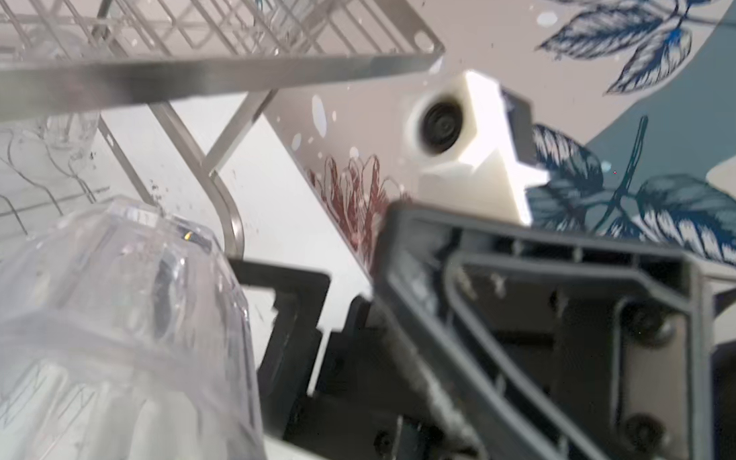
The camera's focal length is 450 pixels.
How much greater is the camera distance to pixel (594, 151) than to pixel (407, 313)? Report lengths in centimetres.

Roughly 51 cm farther from the camera.

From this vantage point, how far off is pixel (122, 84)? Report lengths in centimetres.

I'd estimate 8 cm.

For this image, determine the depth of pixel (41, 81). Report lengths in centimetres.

I'd say 6 cm.

